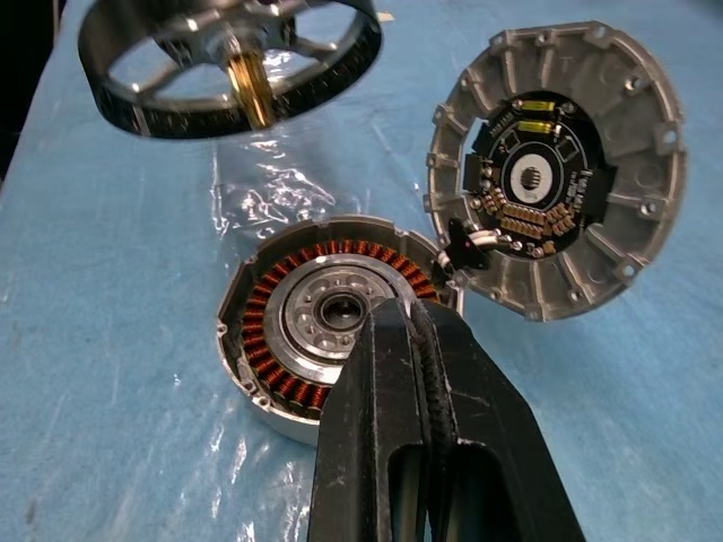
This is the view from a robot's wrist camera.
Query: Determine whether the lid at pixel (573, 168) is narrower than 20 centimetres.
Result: yes
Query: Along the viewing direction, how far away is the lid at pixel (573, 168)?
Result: about 0.131 metres
